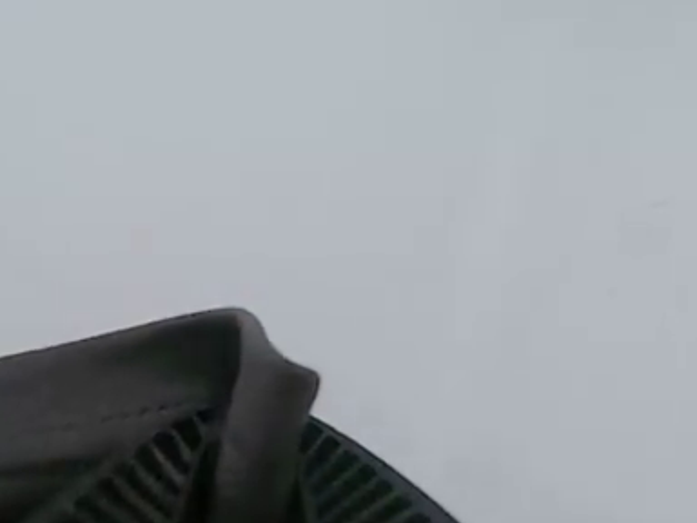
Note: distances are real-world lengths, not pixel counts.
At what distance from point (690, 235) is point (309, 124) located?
236mm

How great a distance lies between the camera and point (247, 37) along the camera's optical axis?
495 millimetres

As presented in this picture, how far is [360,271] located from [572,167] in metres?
0.14

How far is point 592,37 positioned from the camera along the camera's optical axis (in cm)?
49.8

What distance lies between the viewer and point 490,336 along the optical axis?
49.3cm

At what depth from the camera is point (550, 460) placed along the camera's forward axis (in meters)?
0.49

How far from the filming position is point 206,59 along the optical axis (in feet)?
1.62

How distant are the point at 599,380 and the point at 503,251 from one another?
0.10m

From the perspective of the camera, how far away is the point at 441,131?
496 mm

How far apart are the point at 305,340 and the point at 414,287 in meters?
0.07

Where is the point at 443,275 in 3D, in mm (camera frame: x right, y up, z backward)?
(57, -8, -493)

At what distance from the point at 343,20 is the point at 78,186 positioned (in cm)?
19.0

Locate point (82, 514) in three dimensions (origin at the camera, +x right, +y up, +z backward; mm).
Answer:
(-31, -29, -93)

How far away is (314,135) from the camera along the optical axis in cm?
49.4

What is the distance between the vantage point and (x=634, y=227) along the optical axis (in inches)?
19.52

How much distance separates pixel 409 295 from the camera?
1.616 feet

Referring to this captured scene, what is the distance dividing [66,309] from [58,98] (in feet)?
0.42

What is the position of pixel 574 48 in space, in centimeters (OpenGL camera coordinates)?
(13.5, 12.8, -49.8)
